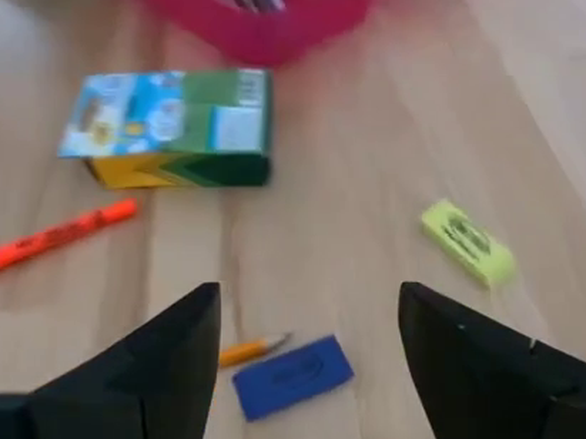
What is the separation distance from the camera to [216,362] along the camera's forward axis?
97 mm

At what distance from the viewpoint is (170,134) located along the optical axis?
9.96 inches

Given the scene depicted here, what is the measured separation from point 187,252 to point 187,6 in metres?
0.19

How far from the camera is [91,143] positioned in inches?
9.91

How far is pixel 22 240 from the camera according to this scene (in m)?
0.24

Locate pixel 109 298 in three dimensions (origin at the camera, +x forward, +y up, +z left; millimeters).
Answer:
(228, -40, 93)

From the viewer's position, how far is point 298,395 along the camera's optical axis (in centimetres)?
19.5

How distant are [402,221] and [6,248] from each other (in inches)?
8.35

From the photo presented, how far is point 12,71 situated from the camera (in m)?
0.34

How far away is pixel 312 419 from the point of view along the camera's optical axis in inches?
7.69

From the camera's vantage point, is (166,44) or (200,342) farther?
(166,44)

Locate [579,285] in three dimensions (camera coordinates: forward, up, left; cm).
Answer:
(22.9, -3.2, -13.7)

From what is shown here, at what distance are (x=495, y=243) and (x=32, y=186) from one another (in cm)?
26.4

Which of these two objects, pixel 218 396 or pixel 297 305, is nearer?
pixel 218 396

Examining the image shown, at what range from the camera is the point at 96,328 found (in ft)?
0.72

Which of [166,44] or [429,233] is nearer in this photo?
[429,233]

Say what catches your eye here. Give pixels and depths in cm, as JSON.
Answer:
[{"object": "crayon box", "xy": [174, 130], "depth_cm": 25.4}]

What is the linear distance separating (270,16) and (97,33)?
0.16 metres
